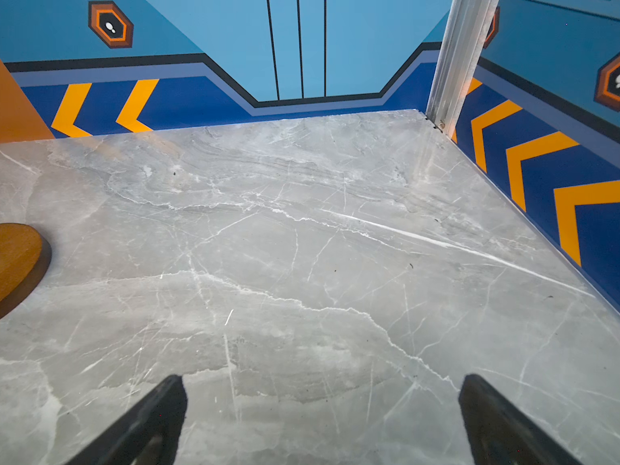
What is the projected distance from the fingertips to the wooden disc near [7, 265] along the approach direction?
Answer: Close to 11.8 cm.
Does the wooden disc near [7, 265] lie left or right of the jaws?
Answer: Looks like left.
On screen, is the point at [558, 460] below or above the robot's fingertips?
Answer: In the photo, the point at [558, 460] is below the robot's fingertips.
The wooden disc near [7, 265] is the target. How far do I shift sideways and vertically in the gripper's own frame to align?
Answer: You'd move 24.5 cm left and 2.8 cm down.
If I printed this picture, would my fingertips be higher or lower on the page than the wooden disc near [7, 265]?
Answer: The fingertips are lower in the picture.
